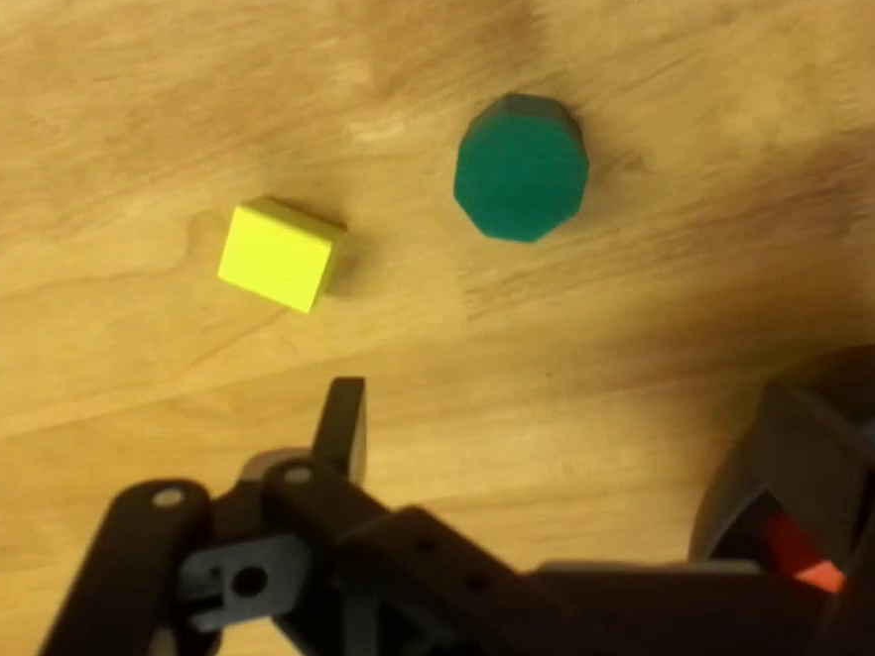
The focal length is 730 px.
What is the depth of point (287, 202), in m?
0.265
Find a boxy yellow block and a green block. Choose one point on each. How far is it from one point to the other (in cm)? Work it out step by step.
Boxy yellow block: pixel (278, 257), depth ≈ 24.3 cm
Green block: pixel (521, 178), depth ≈ 20.9 cm
Gap across the image ≈ 7.9 cm
Depth gap = 24.3 − 20.9 = 3.4 cm
Straight-line distance = √(gap across the image² + depth gap²) = √(7.9² + 3.4²) = 8.6 cm
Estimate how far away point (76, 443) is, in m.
0.333
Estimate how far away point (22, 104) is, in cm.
26.4
